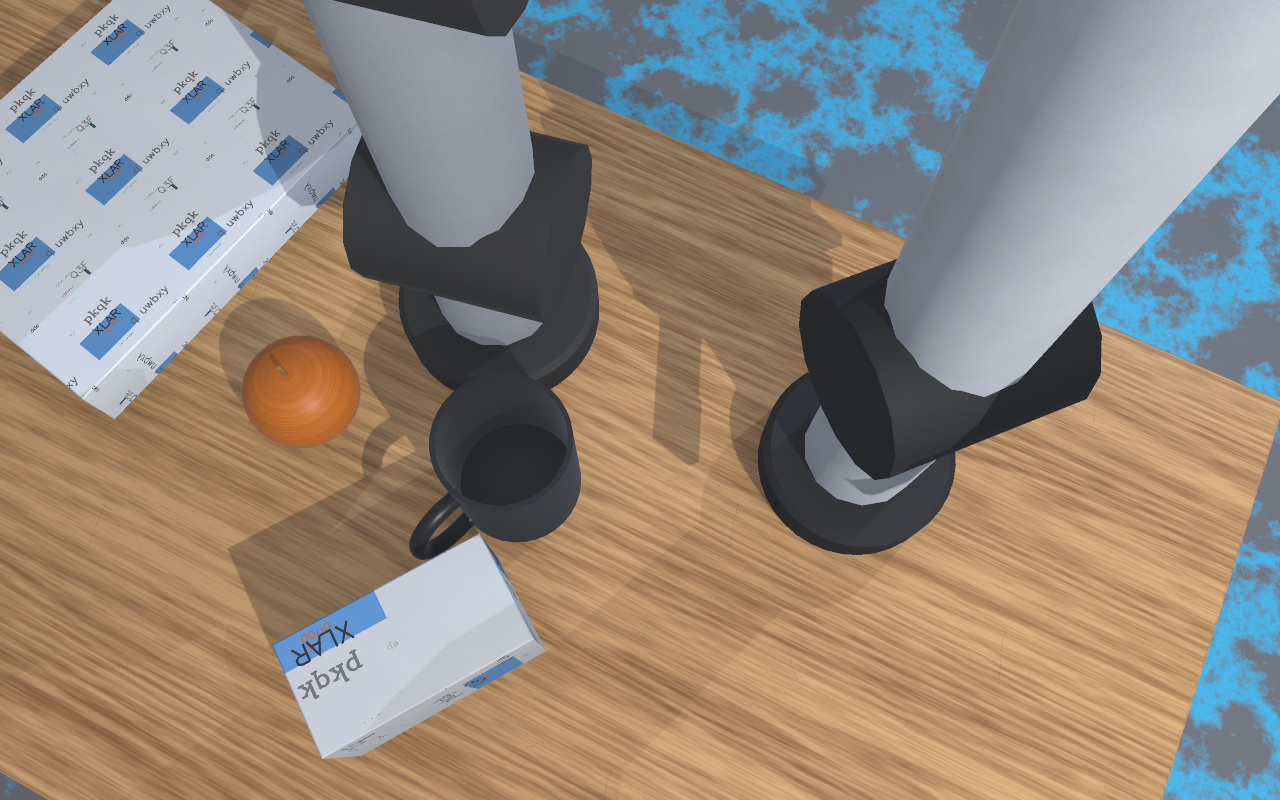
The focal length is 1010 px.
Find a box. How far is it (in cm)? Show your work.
Location: (407, 650)
Endpoints: (300, 709), (515, 592)
Size in pixels = √((515 - 300)² + (709 - 592)²) = 245 px
True size ≈ 12.0 cm
Depth = focal length × true size / size in pixels = 1010 × 12.0 / 245 = 49.5 cm
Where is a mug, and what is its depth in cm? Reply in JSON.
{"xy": [500, 463], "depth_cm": 61.9}
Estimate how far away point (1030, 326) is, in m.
0.339
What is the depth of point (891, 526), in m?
0.577
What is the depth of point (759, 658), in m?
0.587
